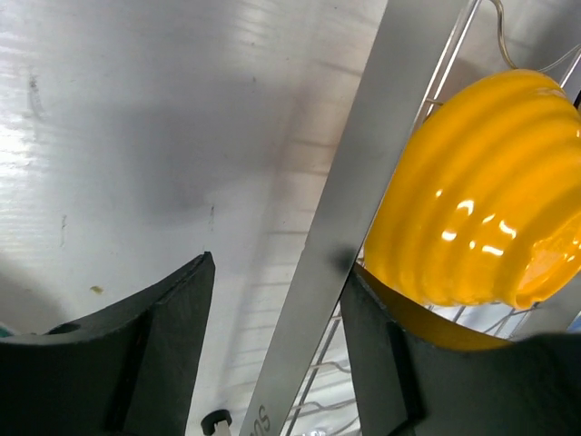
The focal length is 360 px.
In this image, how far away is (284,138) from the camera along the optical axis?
0.574ft

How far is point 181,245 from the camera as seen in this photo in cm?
18.2

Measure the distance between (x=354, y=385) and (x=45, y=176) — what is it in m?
0.139

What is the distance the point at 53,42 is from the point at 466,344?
148 mm

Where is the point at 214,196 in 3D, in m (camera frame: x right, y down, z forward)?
(-0.037, -0.012, 0.175)

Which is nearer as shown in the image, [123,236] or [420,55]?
[420,55]

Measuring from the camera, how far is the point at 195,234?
0.597 ft

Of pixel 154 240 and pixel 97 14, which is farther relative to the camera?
pixel 154 240

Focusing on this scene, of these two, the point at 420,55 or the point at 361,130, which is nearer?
the point at 420,55

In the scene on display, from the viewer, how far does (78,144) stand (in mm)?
137

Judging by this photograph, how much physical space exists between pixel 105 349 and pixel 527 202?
0.144m

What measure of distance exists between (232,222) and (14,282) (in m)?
0.100

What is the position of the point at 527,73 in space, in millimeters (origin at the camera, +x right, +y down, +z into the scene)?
(100, -61, 147)

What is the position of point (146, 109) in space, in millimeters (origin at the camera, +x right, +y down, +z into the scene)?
(-57, -44, 141)

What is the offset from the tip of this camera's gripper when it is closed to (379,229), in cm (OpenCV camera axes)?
(4.5, -1.4, 0.6)

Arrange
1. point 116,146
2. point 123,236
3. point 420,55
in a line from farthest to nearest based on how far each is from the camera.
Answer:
point 123,236, point 116,146, point 420,55

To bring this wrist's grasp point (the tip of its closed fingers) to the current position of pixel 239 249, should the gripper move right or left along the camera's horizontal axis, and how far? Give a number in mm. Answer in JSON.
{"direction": "left", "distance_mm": 22}

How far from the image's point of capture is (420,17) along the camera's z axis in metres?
0.100

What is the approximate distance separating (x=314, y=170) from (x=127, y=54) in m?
0.103

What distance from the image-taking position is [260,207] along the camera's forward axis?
0.624 ft

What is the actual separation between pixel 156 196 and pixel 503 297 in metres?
0.156

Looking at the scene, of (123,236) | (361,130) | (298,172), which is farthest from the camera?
(298,172)

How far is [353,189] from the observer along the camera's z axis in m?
0.122

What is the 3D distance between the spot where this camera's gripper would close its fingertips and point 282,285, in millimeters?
85

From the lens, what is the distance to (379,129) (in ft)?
0.374

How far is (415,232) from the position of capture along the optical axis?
0.146 meters

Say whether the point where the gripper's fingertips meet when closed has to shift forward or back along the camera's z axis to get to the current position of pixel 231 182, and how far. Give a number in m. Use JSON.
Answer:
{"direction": "forward", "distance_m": 0.025}
